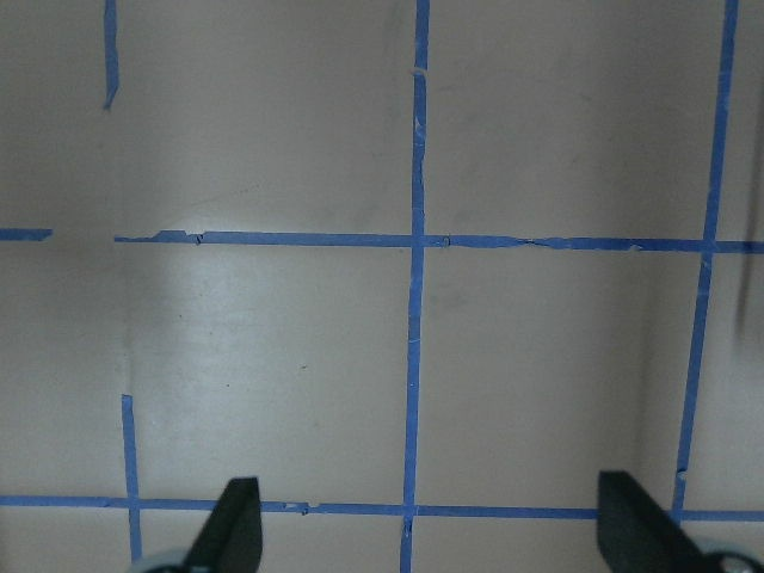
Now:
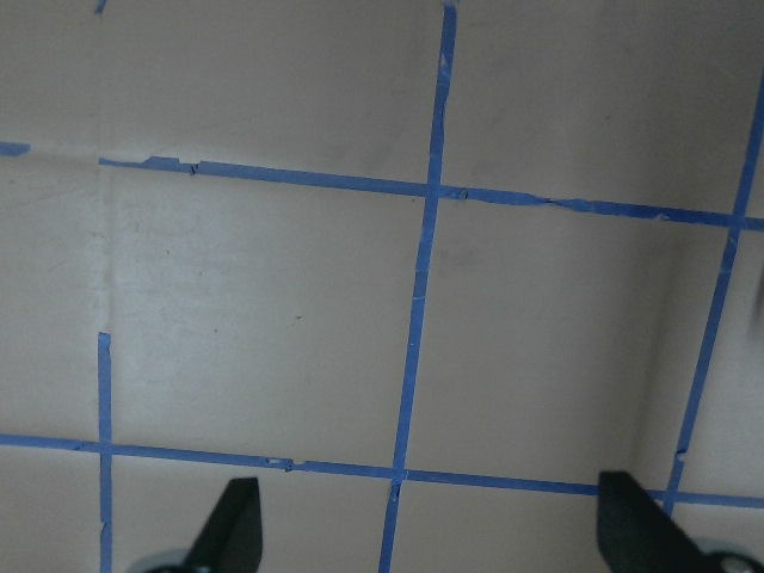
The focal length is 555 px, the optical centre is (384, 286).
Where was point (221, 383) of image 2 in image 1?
[236, 434]
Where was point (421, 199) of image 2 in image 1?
[409, 250]
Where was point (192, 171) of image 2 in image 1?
[198, 241]
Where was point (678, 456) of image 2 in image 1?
[679, 475]
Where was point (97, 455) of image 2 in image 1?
[126, 510]
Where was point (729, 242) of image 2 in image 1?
[704, 266]
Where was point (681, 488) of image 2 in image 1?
[685, 507]
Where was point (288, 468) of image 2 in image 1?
[304, 511]
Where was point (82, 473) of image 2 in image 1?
[113, 528]
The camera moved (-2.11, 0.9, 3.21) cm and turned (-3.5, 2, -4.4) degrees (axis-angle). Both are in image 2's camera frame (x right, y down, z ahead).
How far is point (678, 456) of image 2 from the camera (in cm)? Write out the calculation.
Match in image 1: (679, 475)
Lens distortion: small
With the camera's turn undone = (679, 475) rotated by (3.5, -2, 4.4) degrees = (636, 455)
Shift in x = 636 - 678 = -42 px
Pixels from centre = 636 - 384 = 252 px
Depth = (focal length * move right - pixels from centre * move ahead) / shift = (555 * (-2.11) - 252 * 3.21) / (-42) = (-1171.05 - 808.92) / (-42) = -1979.97 / (-42) = 47.1 cm
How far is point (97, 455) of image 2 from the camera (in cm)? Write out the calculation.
Match in image 1: (126, 510)
Lens distortion: small
With the camera's turn undone = (126, 510) rotated by (3.5, -2, 4.4) degrees = (93, 454)
Shift in x = 93 - 97 = -4 px, too small to triangulate
Estimated depth ≈ 46.4 cm
